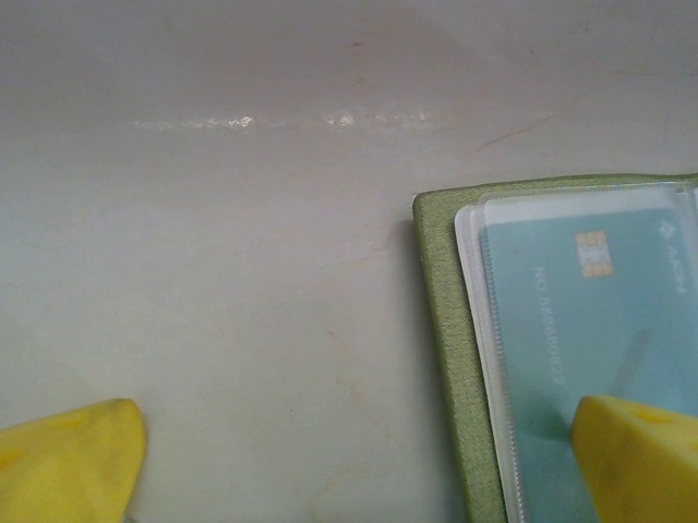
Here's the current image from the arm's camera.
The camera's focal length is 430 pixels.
(1) What's farther from the viewpoint: point (307, 450) or point (630, 110)?
Solution: point (630, 110)
(2) How far is the pale teal card at (567, 328) from where the picture was taken? I need it in centimeters.
Solution: around 10.2 cm
(3) Could you check if point (217, 472) is closer to the camera than 20 cm? (Y/N)
Solution: Y
(4) Length of the straight line joining the pale teal card at (567, 328) and point (426, 403)? I need it in centimeters.
Solution: around 3.8 cm
(5) Tell me the distance between the camera and point (362, 154). I need it in centimeters.
Solution: around 11.2 cm
(6) Point (307, 450) to point (94, 160), how far? I need it in centimeters.
Solution: around 8.6 cm
